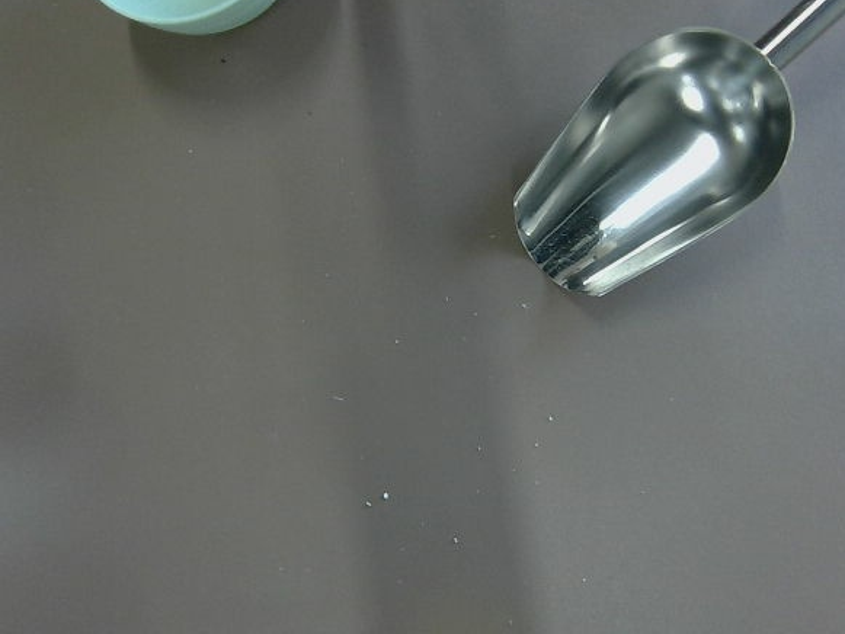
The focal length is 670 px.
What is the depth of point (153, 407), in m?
0.40
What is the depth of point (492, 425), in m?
0.37
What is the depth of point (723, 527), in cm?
34.8
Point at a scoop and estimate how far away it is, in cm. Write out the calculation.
Location: (655, 156)
Edge pixels: (679, 32), (783, 165)
Span in pixels = √((783 − 679)² + (165 − 32)²) = 169 px
True span ≈ 8.1 cm
Distance = focal length × true span / span in pixels = 670 × 8.1 / 169 = 32.1 cm
